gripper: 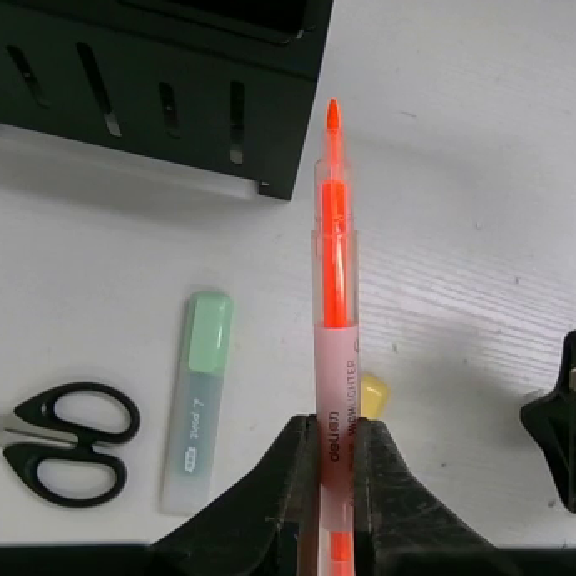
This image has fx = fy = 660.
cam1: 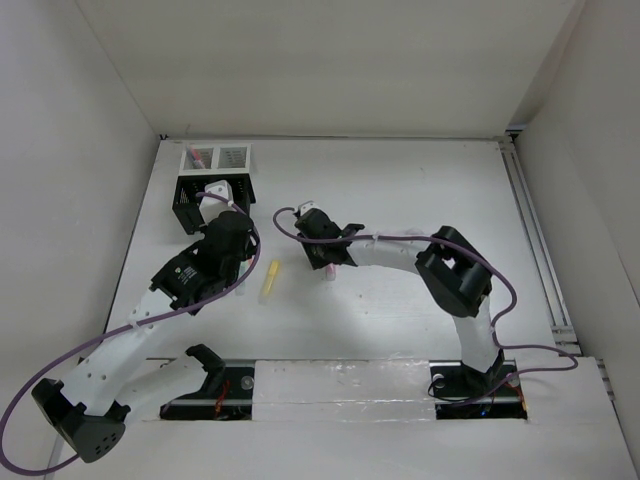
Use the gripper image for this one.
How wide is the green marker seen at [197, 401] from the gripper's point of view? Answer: 24 millimetres.
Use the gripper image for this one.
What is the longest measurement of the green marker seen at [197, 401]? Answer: 121 millimetres.
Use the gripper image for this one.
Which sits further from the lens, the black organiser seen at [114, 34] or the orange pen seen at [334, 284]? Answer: The black organiser.
